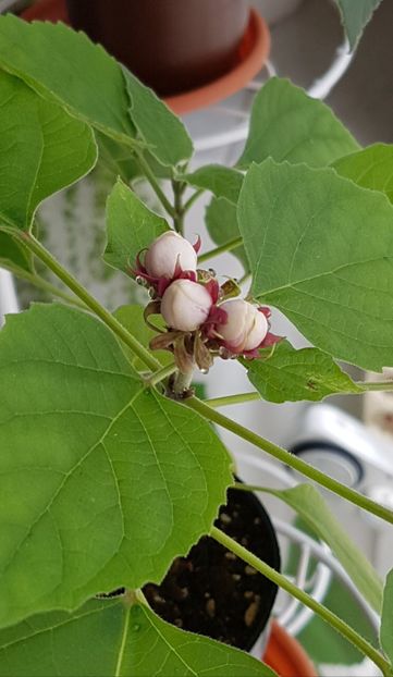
Of the green leaf at (333, 538) and the flower bud cluster, is the latter farther from the camera? Answer yes or no.

No

Of the pink-tinged flower bud at (170, 256) and the point at (108, 112), is the latter farther from the camera? Answer yes or no.

Yes

What is the depth value of the point at (351, 331)?

Along the camera's viewing axis, the point at (351, 331) is 414 millimeters out.

In this picture, how far from the camera is the white flower bud at (185, 305)?

In this image, the depth of the white flower bud at (185, 305) is roughly 373 millimeters.

Can you tell how far the point at (189, 440) is from the camera?

By my estimate, the point at (189, 440) is 400 millimeters from the camera.

